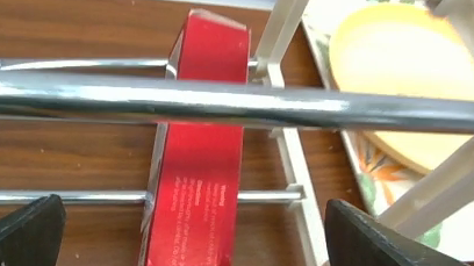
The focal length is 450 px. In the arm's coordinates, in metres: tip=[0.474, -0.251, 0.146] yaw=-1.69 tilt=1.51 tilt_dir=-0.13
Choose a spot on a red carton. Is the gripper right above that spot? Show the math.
Red carton: pixel (189, 241)
Where the gripper would land: (192, 214)
Error right in the picture ≈ 0.009 m
Error up in the picture ≈ 0.017 m, after correcting for the viewing angle (in raw pixels, the point is below the landing spot)
Picture right, in the arm's axes = (cos(yaw), sin(yaw)) = (cos(-1.69), sin(-1.69)) = (-0.119, -0.993)
Picture up, in the arm's axes = (-sin(yaw), cos(yaw)) = (0.993, -0.119)
Move = error right × picture right + error up × picture up = 0.009 × (-0.119, -0.993) + 0.017 × (0.993, -0.119) = (0.016, -0.011) m
New position = tip + move = (0.474, -0.251) + (0.016, -0.011) = (0.490, -0.262) m
Distance to move = √(0.016² + (-0.011)²) = 0.019 m
Lined up (within 0.02 m)? 0.019 < 0.02, so yes
